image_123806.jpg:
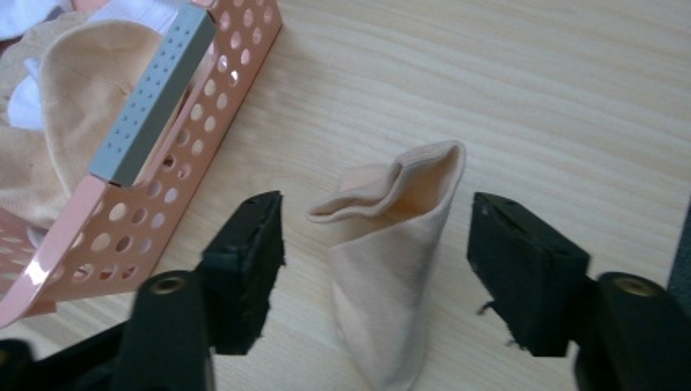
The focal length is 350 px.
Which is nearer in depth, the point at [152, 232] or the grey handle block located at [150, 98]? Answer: grey handle block located at [150, 98]
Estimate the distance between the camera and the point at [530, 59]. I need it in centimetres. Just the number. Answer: 20.8
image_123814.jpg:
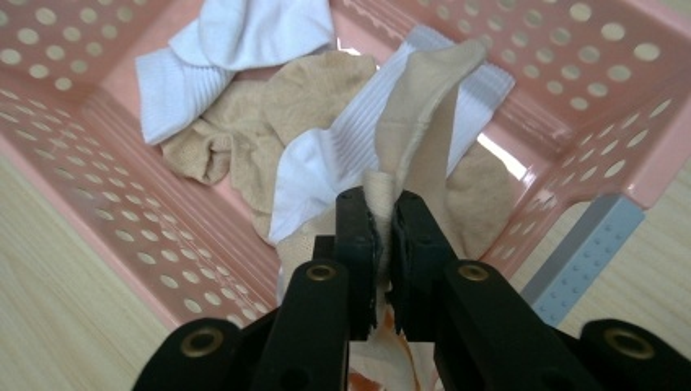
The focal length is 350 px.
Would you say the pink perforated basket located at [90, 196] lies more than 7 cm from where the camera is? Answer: yes
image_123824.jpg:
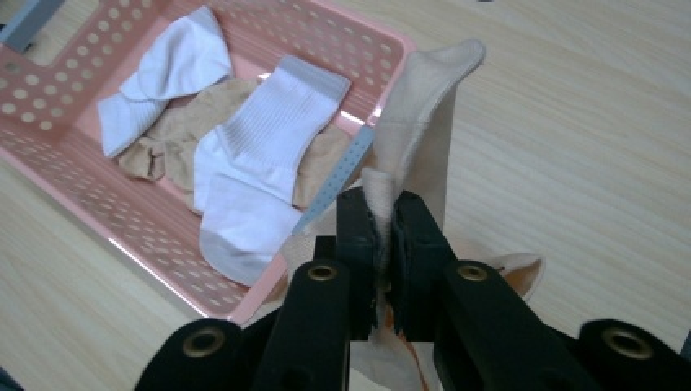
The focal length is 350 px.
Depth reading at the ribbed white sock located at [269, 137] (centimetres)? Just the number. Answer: 29.3
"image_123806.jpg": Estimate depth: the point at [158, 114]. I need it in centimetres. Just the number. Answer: 14.0
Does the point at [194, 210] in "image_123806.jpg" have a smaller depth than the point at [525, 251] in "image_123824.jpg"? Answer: yes
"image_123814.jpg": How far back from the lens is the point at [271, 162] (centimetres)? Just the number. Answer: 20.9
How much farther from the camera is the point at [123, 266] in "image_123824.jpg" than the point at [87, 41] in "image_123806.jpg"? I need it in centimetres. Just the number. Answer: 12.3
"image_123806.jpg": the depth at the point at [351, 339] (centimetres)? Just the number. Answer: 17.2
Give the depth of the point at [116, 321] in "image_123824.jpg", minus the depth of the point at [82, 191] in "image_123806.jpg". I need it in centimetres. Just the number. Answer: 16.1
